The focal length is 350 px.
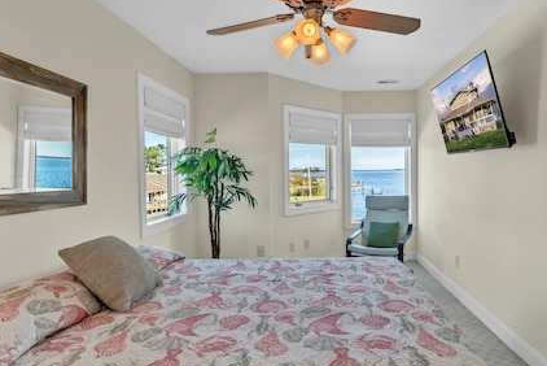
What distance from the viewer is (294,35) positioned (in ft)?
6.61

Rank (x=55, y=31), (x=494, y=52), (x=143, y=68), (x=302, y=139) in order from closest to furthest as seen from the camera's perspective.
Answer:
(x=55, y=31)
(x=494, y=52)
(x=143, y=68)
(x=302, y=139)

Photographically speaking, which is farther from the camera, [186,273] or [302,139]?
[302,139]

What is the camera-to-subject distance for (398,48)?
315 centimetres

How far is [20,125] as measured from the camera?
1958 millimetres

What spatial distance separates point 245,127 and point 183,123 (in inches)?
27.6

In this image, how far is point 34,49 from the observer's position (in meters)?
2.05

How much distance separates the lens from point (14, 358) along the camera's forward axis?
4.52ft

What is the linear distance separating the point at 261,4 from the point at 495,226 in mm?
2510

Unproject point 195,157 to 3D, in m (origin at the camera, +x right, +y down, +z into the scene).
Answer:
(-0.77, -0.27, 3.68)

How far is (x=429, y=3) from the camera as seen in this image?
2264 millimetres

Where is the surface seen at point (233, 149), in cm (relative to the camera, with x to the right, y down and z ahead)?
(-44, -41, 429)

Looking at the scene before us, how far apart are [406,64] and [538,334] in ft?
9.10

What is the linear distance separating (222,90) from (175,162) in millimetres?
1046

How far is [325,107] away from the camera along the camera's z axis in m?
4.73

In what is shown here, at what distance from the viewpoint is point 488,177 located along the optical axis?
2.77 meters

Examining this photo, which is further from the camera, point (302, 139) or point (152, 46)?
point (302, 139)

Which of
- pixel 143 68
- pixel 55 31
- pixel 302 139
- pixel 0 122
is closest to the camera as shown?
pixel 0 122

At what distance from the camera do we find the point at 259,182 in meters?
4.24

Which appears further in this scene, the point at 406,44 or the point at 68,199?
the point at 406,44

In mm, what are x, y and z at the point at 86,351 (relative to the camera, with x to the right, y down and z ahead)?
(-685, 626, 1438)

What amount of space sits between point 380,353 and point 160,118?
115 inches

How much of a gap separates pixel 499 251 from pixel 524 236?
0.38m
